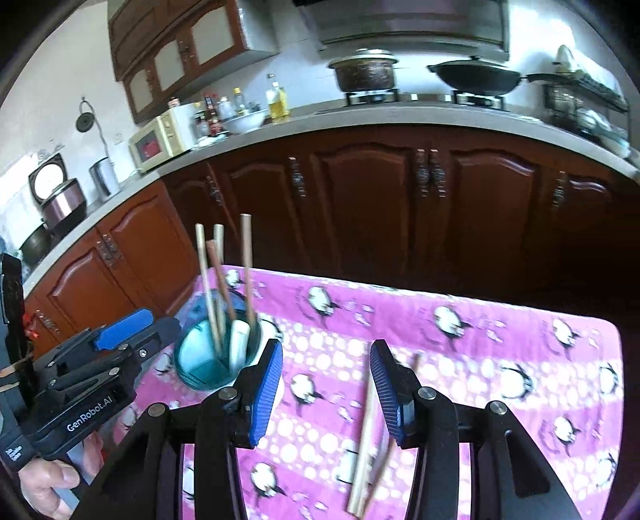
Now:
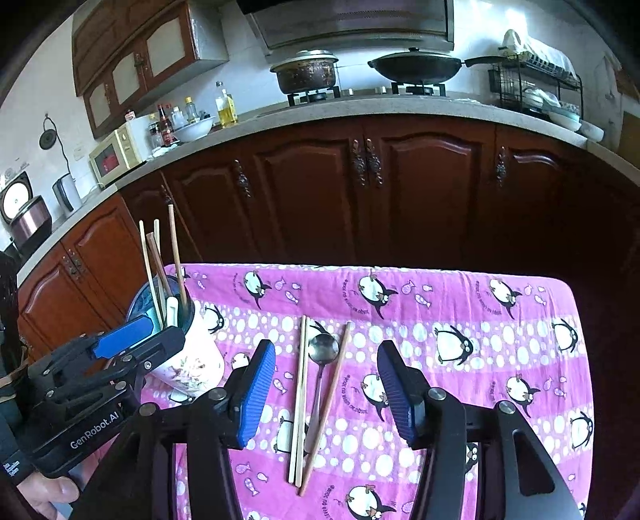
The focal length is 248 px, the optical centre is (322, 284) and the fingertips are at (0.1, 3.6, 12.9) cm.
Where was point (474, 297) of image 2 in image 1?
[539, 336]
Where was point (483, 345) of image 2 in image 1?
[540, 384]
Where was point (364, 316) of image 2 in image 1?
[437, 347]
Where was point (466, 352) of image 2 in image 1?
[526, 391]
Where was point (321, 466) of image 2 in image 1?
[383, 498]
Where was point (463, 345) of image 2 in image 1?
[525, 384]
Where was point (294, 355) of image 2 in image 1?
[362, 383]
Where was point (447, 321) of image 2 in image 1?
[513, 358]
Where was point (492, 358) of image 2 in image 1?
[547, 397]
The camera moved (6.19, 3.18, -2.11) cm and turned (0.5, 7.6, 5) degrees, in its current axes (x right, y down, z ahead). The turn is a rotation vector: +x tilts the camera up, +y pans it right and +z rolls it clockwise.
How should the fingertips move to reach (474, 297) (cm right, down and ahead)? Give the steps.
In image 1: (539, 336)
Lens distortion: too large to triangulate
Estimated depth ~ 29.5 cm
Right of the camera ~ 20.9 cm
Down from the camera ~ 1.8 cm
Offset = (right, down, depth) - fingertips = (20.9, 1.8, 29.5) - (0.1, 3.6, 12.9) = (20.8, -1.8, 16.6) cm
Between the fingers? no
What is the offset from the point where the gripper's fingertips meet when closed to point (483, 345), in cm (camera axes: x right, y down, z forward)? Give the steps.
In image 1: (540, 384)
Lens distortion: too large to triangulate
Estimated depth ~ 27.0 cm
Right of the camera ~ 21.2 cm
Down from the camera ~ 8.0 cm
Offset = (right, down, depth) - fingertips = (21.2, 8.0, 27.0) - (0.1, 3.6, 12.9) = (21.1, 4.4, 14.1) cm
Between the fingers? no
